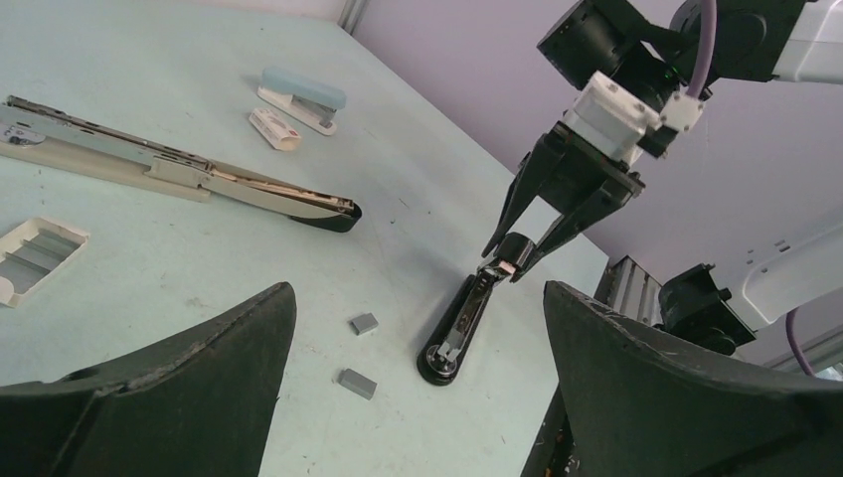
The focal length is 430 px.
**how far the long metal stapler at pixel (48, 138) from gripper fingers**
Around 34.5 cm, I'd say.

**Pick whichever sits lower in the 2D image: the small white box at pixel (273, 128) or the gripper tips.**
The gripper tips are lower in the 2D image.

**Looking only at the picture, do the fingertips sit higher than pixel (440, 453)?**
Yes.

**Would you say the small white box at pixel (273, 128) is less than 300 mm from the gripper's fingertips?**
no

